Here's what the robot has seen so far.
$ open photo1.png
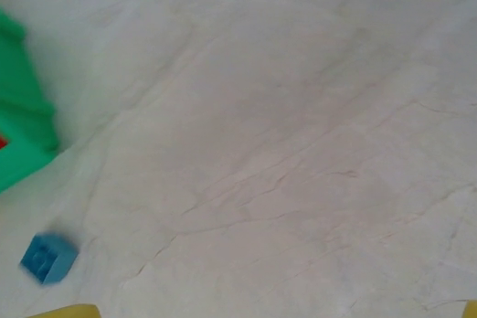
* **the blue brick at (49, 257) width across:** 1.5 inches.
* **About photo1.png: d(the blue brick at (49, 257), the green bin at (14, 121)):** 4.5 inches.
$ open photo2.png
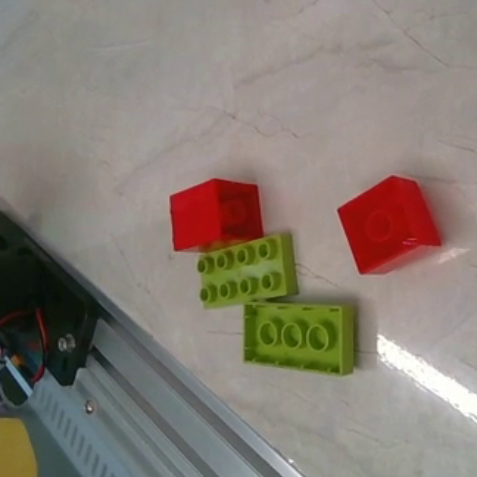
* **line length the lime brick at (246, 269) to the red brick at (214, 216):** 1.4 inches.
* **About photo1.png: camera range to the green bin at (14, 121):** 10.8 inches.
